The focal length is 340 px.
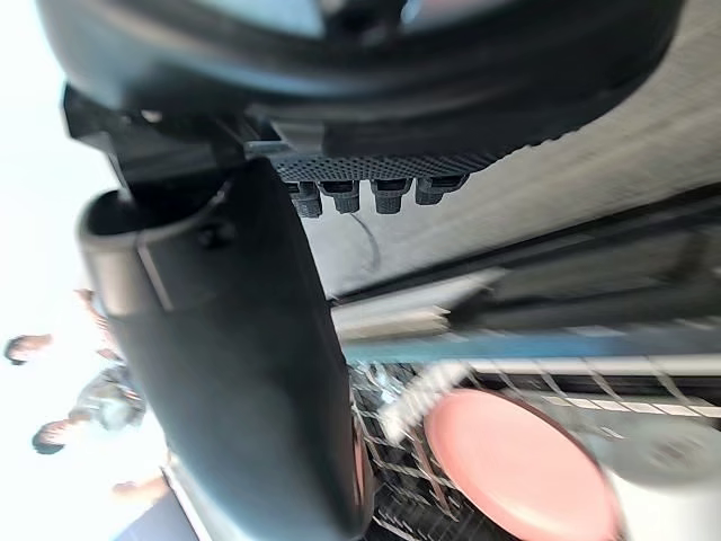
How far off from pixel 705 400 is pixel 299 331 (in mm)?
316

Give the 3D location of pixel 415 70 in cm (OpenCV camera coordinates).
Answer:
(0.6, -2.5, 4.1)

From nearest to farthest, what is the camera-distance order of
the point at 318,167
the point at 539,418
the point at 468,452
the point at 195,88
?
the point at 195,88, the point at 318,167, the point at 539,418, the point at 468,452

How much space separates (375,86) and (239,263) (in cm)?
3.2

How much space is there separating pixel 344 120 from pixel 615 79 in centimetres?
3.7

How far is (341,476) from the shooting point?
79 millimetres

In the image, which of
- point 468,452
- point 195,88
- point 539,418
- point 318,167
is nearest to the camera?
point 195,88

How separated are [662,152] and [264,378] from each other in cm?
66.5

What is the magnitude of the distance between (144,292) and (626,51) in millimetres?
73

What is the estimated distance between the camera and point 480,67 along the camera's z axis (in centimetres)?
4.2

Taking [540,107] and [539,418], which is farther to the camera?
[539,418]

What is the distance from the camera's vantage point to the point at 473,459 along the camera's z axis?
0.400 meters

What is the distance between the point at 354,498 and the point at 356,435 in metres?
0.014

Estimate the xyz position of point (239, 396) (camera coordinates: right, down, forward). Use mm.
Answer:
(-23, 21, 61)

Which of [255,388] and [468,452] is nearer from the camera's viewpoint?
[255,388]

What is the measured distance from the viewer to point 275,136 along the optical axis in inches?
2.09

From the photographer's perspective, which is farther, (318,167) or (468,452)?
(468,452)

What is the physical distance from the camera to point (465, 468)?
0.410 m

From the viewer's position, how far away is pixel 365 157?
0.062 m

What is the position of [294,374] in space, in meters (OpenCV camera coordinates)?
(-0.014, 0.018, 0.064)

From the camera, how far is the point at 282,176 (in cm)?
6.9

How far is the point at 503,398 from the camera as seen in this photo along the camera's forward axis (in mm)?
335

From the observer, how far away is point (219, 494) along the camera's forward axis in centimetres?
7.2
